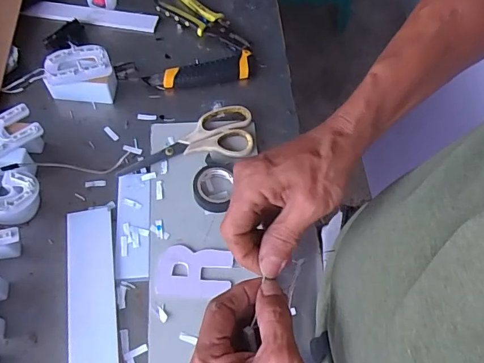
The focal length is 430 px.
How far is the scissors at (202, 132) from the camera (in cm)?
57.1
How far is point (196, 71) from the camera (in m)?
0.610
